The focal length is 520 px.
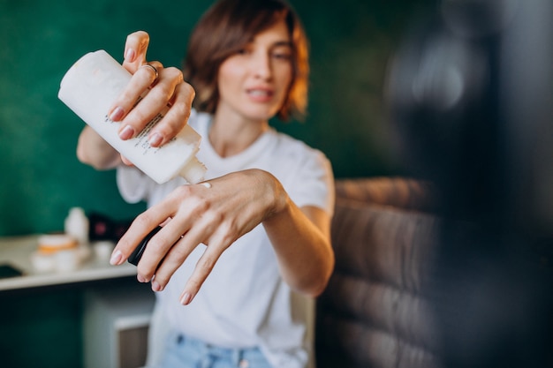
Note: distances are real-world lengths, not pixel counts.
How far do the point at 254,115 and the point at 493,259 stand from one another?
0.88m

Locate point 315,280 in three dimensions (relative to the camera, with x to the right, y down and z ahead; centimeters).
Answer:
(7, 18, 96)

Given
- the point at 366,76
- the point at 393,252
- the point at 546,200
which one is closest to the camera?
the point at 546,200

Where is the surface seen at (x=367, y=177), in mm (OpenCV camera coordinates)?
(536, -36, 3070)

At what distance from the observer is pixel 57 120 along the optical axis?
1970 millimetres

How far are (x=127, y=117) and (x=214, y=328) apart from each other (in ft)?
2.10

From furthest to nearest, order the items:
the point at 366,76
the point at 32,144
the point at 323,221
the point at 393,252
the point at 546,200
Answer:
1. the point at 366,76
2. the point at 32,144
3. the point at 393,252
4. the point at 323,221
5. the point at 546,200

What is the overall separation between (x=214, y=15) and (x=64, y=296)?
4.26 feet

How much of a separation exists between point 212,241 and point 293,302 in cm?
75

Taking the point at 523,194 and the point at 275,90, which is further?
the point at 275,90

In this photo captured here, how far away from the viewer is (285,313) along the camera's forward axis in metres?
1.15

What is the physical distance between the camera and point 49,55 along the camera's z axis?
1.93 meters

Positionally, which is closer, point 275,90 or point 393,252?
point 275,90

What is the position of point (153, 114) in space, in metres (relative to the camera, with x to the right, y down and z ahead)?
(-0.13, -0.08, 0.57)

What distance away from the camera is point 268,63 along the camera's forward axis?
4.00 ft

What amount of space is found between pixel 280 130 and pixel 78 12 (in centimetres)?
106

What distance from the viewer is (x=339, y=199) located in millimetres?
2348

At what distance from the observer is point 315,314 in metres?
2.01

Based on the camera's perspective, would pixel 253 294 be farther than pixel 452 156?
Yes

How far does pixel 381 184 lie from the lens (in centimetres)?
277

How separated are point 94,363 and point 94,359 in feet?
0.05

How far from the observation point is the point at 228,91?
4.07ft

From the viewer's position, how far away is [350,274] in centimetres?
184
